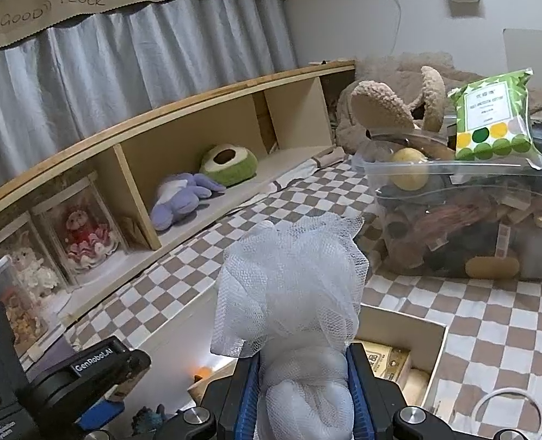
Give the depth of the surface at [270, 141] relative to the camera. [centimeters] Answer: 127.4
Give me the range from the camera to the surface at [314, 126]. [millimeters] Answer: 1129
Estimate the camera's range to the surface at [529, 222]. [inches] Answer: 14.3
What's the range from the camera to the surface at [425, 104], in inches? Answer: 15.9
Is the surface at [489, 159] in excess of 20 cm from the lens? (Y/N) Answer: Y
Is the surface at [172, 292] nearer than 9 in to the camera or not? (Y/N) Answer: N
